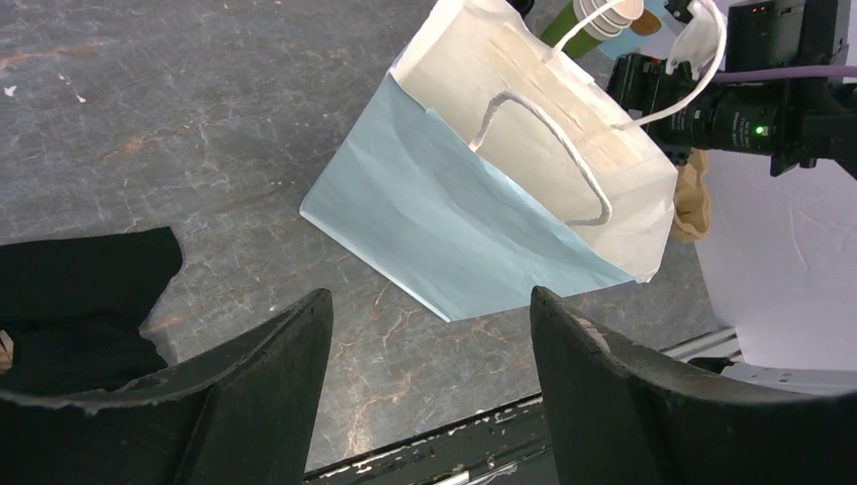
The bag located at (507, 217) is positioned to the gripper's right.
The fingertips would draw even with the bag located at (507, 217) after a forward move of 11.6 centimetres.
